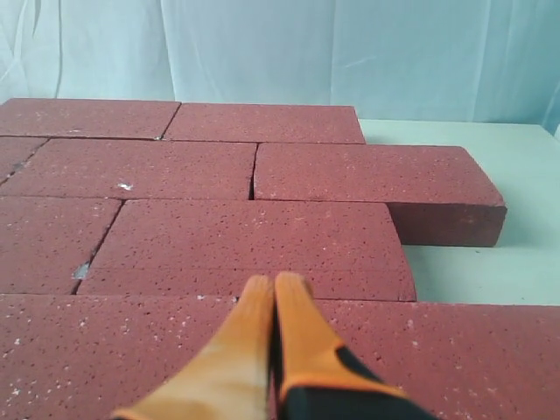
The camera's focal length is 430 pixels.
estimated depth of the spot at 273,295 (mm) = 101
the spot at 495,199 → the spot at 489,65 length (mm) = 318
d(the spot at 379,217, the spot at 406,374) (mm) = 151
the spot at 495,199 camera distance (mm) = 403
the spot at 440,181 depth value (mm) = 429
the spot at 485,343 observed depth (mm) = 267
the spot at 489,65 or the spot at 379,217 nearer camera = spot at 379,217
